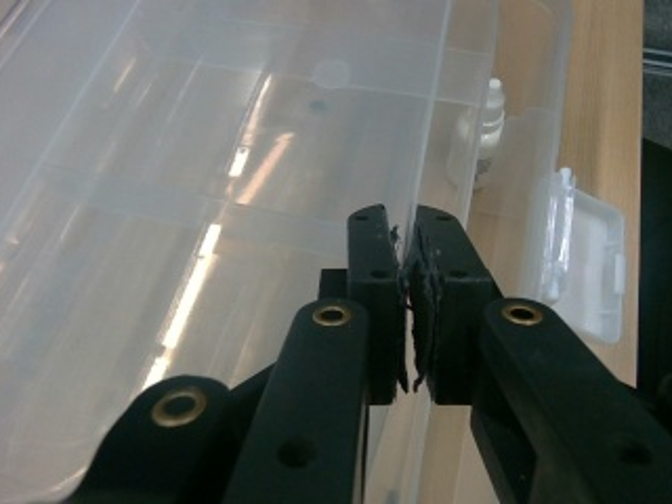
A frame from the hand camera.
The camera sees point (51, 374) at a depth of 21.1 cm.
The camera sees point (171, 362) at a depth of 21.6 cm.
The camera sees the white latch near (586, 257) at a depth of 20.9 cm.
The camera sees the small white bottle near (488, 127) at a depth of 25.1 cm.
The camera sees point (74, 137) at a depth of 24.8 cm.
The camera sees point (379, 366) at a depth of 8.5 cm.
